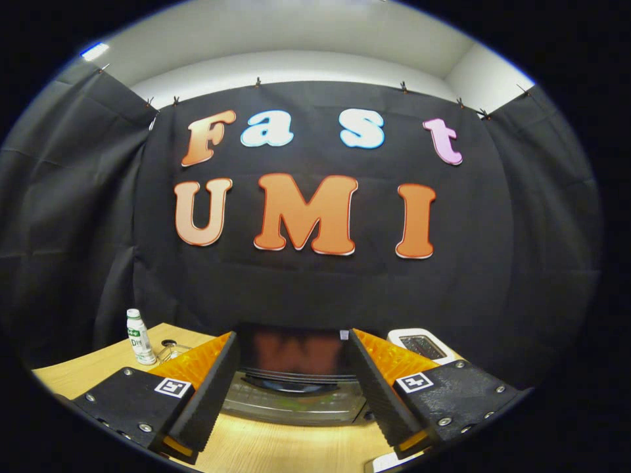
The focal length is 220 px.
3D dist the spot at <251, 299> to the spot at <446, 324>:
29 inches.
the spot at <327, 125> camera range:
29 inches.
range to the spot at <321, 286>:
27 inches.
the spot at <365, 220> camera distance:
27 inches.
camera-to-spot at <131, 215> distance:
28 inches.
camera-to-spot at <251, 299> distance:
27 inches.
